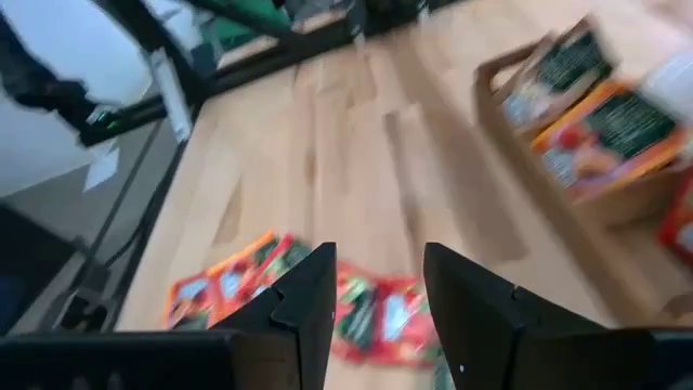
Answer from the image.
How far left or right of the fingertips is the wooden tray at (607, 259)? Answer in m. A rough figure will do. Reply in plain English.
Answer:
Compared with the fingertips, the wooden tray at (607, 259) sits off to the side by 0.13 m right.
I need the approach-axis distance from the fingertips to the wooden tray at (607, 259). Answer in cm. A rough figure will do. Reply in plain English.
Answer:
The wooden tray at (607, 259) lies ahead of the gripper tips, along the gripper axis, by 7 cm.
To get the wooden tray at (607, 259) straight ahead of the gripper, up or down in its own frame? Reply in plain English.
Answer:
In the gripper's own frame, pointing straight at the wooden tray at (607, 259) requires the gripper to move down.
